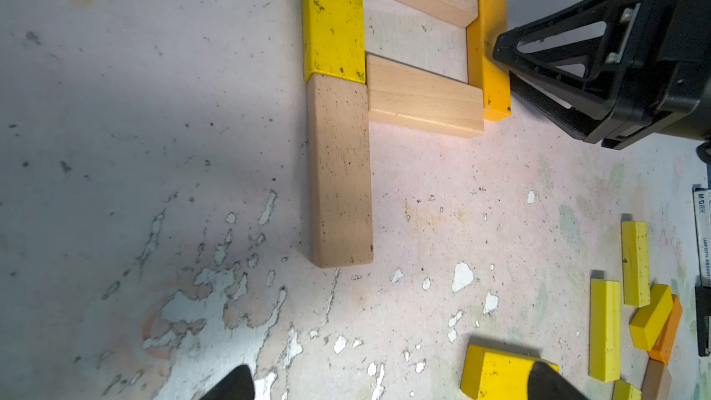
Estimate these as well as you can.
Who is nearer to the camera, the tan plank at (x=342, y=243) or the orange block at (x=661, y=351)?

tan plank

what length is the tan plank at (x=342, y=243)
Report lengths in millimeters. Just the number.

88

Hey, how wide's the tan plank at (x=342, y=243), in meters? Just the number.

0.030

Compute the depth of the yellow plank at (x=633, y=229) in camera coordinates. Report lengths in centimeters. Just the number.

31.3

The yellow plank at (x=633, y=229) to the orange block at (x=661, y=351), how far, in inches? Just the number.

5.9

